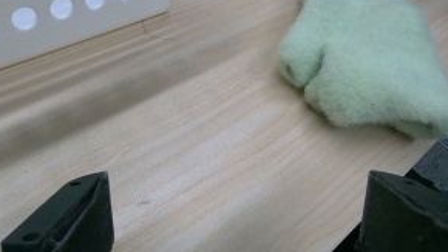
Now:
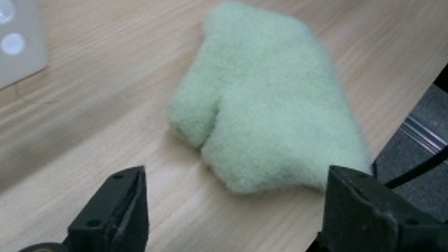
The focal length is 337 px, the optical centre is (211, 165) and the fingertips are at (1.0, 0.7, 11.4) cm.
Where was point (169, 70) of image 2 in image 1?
[269, 25]
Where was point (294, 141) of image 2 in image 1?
[398, 79]
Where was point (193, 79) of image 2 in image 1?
[302, 27]
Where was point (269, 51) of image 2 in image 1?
[368, 11]
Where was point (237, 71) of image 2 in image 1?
[340, 24]
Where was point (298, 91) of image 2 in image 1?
[398, 43]
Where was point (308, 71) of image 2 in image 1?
[407, 27]
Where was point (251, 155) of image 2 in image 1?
[358, 88]
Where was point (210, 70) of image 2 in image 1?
[317, 20]
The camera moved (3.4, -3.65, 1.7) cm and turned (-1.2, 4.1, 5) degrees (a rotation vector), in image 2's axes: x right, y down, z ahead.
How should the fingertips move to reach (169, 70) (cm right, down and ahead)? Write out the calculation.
Same point in image 1: (269, 25)
Lens distortion: small
Corrected for the turn = (269, 25) rotated by (1.2, -4.1, -5) degrees = (232, 14)
Parallax in x = 232 - 169 = 63 px
Pixels from centre = 232 - 211 = 21 px
Depth = (focal length * move right - pixels from centre * move ahead) / parallax = (337 * 3.4 - 21 * 1.7) / 63 = (1145.8 - 35.7) / 63 = 1110.1 / 63 = 17.6 cm
Right of the camera = (x - centre x) * depth / focal length = (169 - 211) * 17.6 / 337 = -2.2 cm
Down from the camera = (y - centre y) * depth / focal length = (70 - 165) * 17.6 / 337 = -5.0 cm
Offset = (right, down, depth) - fingertips = (-2.2, -5.0, 17.6) - (1.0, 0.7, 11.4) = (-3.2, -5.7, 6.2) cm
Between the fingers? no
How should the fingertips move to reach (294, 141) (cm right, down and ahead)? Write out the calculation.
Same point in image 1: (398, 79)
Lens distortion: small
Corrected for the turn = (398, 79) rotated by (1.2, -4.1, -5) degrees = (361, 60)
Parallax in y = 60 - 141 = -81 px
Pixels from centre = 60 - 165 = -105 px
Depth = (focal length * move down - pixels from centre * move ahead) / parallax = (337 * (-3.65) - (-105) * 1.7) / (-81) = (-1230.05 - (-178.5)) / (-81) = -1051.55 / (-81) = 13.0 cm
Right of the camera = (x - centre x) * depth / focal length = (294 - 211) * 13.0 / 337 = 3.2 cm
Down from the camera = (y - centre y) * depth / focal length = (141 - 165) * 13.0 / 337 = -0.9 cm
Offset = (right, down, depth) - fingertips = (3.2, -0.9, 13.0) - (1.0, 0.7, 11.4) = (2.2, -1.6, 1.6) cm
Between the fingers? no
